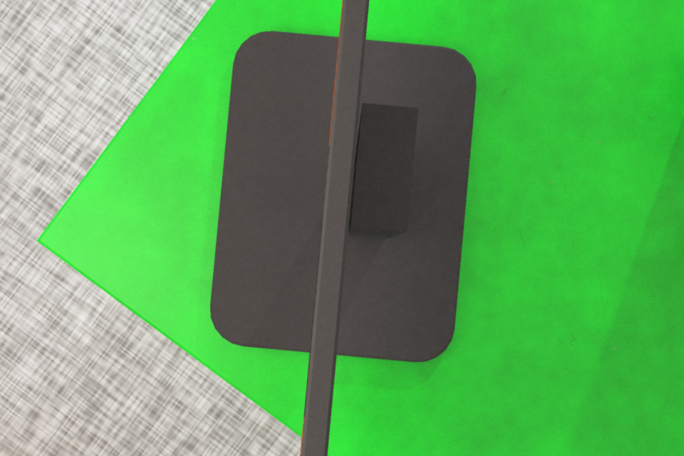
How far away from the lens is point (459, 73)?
751 millimetres

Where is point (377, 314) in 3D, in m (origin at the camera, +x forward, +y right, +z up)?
(0.747, 0.025, -0.060)

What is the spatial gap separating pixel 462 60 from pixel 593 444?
0.927ft

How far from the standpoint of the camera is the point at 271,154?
2.460 ft

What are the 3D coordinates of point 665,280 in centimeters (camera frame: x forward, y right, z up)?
(75.8, 22.7, -3.7)

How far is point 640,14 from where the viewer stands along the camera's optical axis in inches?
30.01

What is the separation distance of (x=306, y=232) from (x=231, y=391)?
2.195ft

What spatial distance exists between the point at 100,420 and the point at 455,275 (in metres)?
0.765

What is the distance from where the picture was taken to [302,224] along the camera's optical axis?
0.749 metres

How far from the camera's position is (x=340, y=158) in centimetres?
33.1

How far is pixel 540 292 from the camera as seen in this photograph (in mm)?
758

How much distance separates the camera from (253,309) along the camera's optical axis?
0.747m

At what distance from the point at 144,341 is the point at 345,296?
685 mm

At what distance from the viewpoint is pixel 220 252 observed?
74.8cm

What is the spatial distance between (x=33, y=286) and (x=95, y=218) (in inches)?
26.07

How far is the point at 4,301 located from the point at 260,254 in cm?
73.6

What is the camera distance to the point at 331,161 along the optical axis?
331mm

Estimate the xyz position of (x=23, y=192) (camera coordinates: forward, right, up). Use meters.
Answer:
(1.381, -0.406, 0.045)
